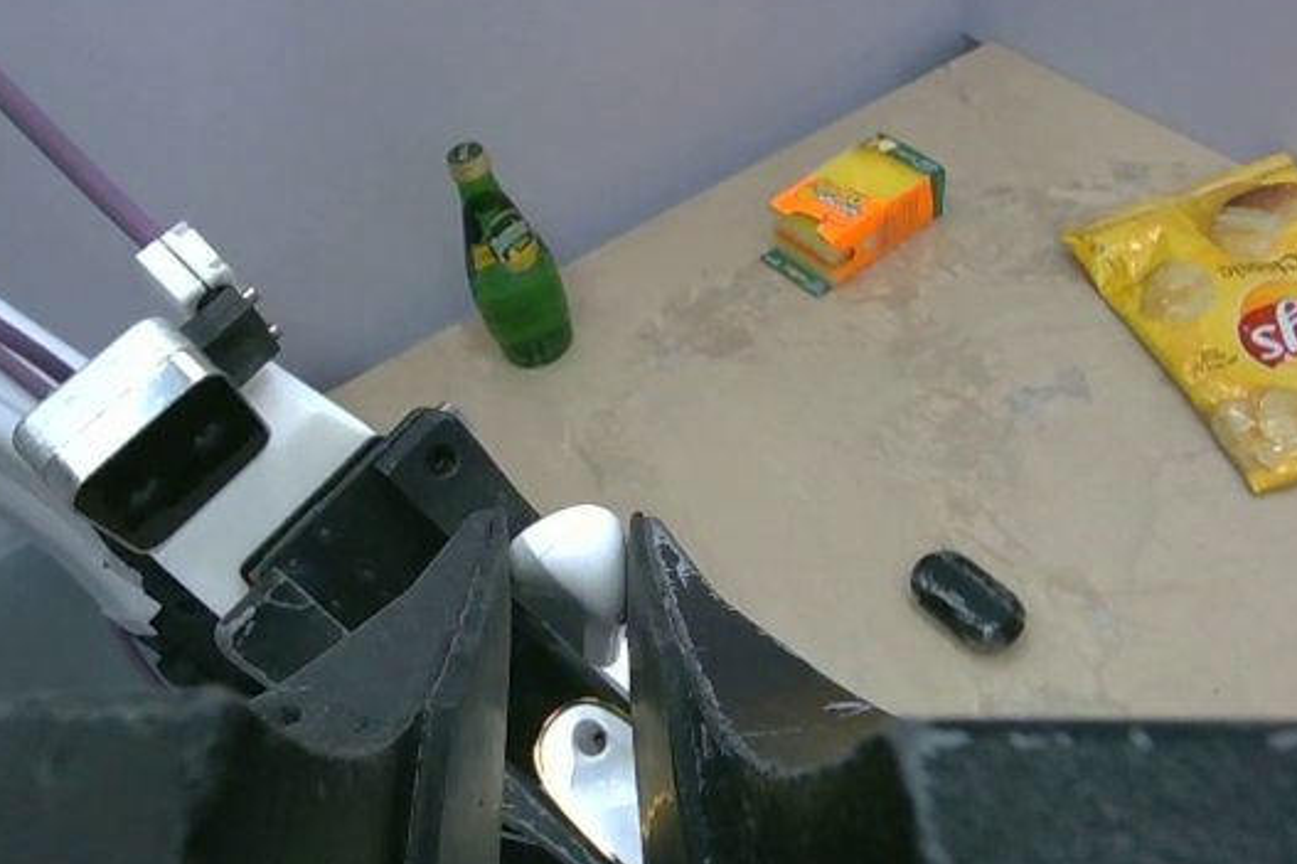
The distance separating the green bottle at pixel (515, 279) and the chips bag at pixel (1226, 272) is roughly 478 millimeters.
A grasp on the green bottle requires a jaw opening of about 57 millimeters.
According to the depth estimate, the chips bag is 630 millimeters from the camera.
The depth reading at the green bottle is 702 millimeters.
